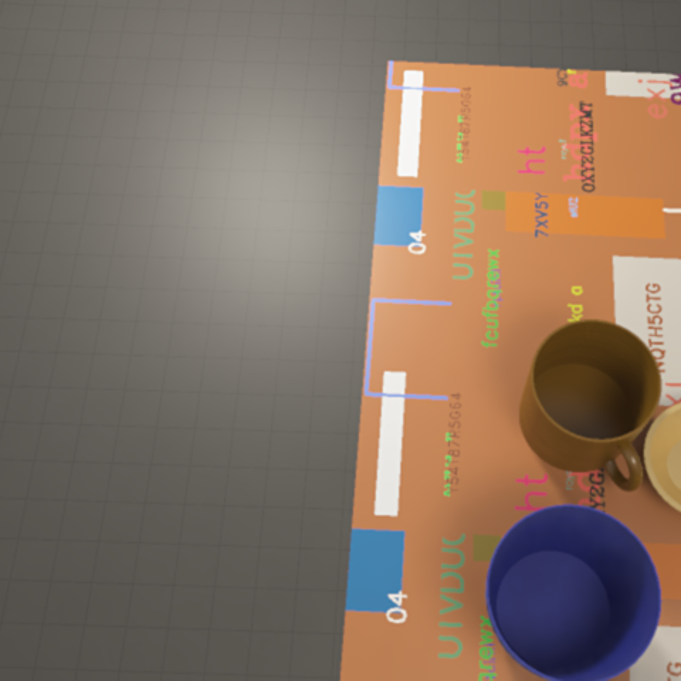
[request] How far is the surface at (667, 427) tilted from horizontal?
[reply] ~51°
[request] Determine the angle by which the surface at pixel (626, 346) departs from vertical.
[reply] ~0°
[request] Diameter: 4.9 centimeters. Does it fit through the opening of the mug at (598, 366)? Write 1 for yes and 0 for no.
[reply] 1
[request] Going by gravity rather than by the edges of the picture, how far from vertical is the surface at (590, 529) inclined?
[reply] ~7°
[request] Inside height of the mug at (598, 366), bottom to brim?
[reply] ~8.8 centimeters
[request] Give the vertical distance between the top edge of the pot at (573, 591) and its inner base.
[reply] ~9.8 centimeters
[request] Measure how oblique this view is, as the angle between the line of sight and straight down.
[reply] ~23°
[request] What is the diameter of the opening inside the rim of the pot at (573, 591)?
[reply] ~11.7 centimeters
